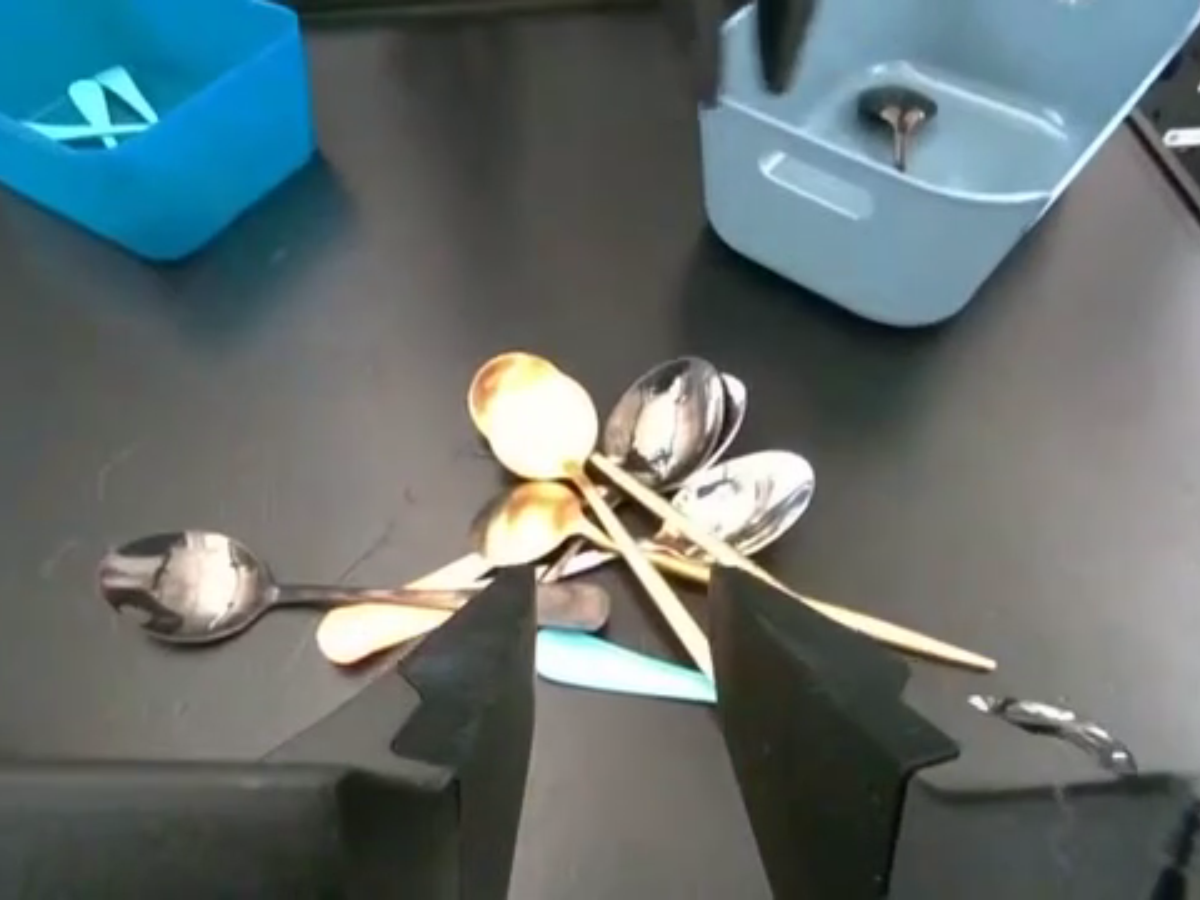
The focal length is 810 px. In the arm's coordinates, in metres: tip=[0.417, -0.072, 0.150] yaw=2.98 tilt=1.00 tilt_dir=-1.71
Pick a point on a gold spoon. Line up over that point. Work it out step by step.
Gold spoon: at (533, 416)
Going straight down, the gripper lands at: (602, 839)
Offset right in the image ≈ -0.018 m
Offset up in the image ≈ 0.131 m
Image right, in the arm's axes = (cos(yaw), sin(yaw)) = (cos(2.98), sin(2.98)) = (-0.987, 0.161)
Image up, in the arm's axes = (-sin(yaw), cos(yaw)) = (-0.161, -0.987)
Move = offset right * image right + offset up * image up = -0.018 * (-0.987, 0.161) + 0.131 * (-0.161, -0.987) = (-0.003, -0.132) m
Target = tip + move = (0.417, -0.072) + (-0.003, -0.132) = (0.414, -0.204) m
Distance to move = sqrt((-0.003)^2 + (-0.132)^2) = 0.132 m
Lined up to begin with (within 0.02 m)? 0.132 >= 0.02, so no
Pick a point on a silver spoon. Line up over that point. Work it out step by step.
Silver spoon: at (183, 576)
Going straight down, the gripper lands at: (602, 839)
Offset right in the image ≈ -0.136 m
Offset up in the image ≈ 0.079 m
Image right, in the arm's axes = (cos(yaw), sin(yaw)) = (cos(2.98), sin(2.98)) = (-0.987, 0.161)
Image up, in the arm's axes = (-sin(yaw), cos(yaw)) = (-0.161, -0.987)
Move = offset right * image right + offset up * image up = -0.136 * (-0.987, 0.161) + 0.079 * (-0.161, -0.987) = (0.122, -0.100) m
Target = tip + move = (0.417, -0.072) + (0.122, -0.100) = (0.539, -0.172) m
Distance to move = sqrt(0.122^2 + (-0.100)^2) = 0.158 m
Lined up to begin with (within 0.02 m)? 0.158 >= 0.02, so no
